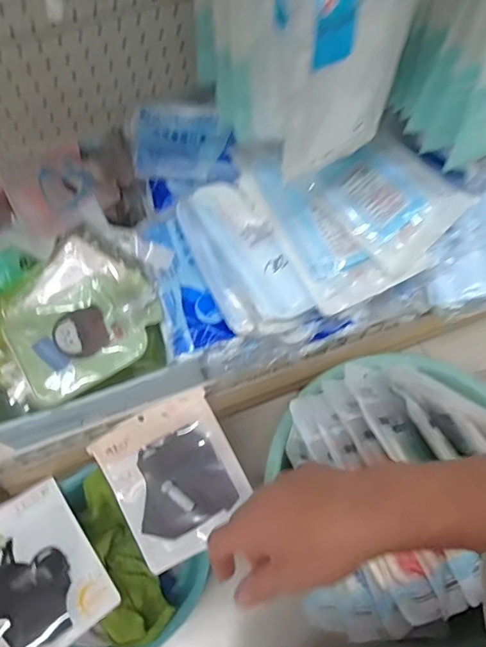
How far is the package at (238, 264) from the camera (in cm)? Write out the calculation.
Opposite edges: (199, 187), (284, 332)
Real size ≈ 19.5 cm
Size in pixels = sqrt((284 - 199)^2 + (332 - 187)^2) = 168 px
Focal length ≈ 490 px
Depth = focal length * real size / size in pixels = 490 * 19.5 / 168 = 56.9 cm
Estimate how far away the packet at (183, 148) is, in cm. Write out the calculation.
Opposite edges: (131, 143), (234, 143)
Real size ≈ 13.5 cm
Size in pixels = 234 - 131 = 103 px
Depth = focal length * real size / size in pixels = 490 * 13.5 / 103 = 64.2 cm
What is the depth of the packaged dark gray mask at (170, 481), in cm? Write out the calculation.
Opposite edges: (133, 416), (203, 551)
Real size ≈ 19.7 cm
Size in pixels = sqrt((203 - 133)^2 + (551 - 416)^2) = 152 px
Depth = focal length * real size / size in pixels = 490 * 19.7 / 152 = 63.5 cm
